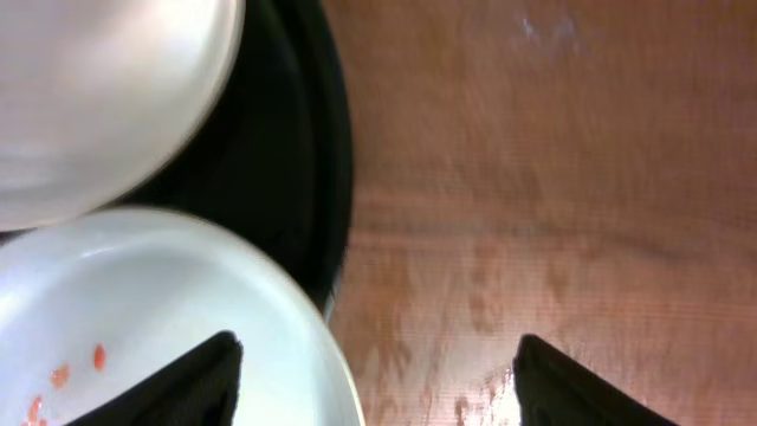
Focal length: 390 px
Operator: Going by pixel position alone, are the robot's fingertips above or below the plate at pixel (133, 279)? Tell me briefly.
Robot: In the frame, the robot's fingertips are below the plate at pixel (133, 279).
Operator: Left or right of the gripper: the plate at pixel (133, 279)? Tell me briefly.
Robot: From what I can see, left.
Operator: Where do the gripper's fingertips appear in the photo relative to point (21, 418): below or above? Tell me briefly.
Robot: In the photo, the gripper's fingertips are above point (21, 418).
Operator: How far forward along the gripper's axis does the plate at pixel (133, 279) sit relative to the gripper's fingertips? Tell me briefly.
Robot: 1.8in along the approach axis.
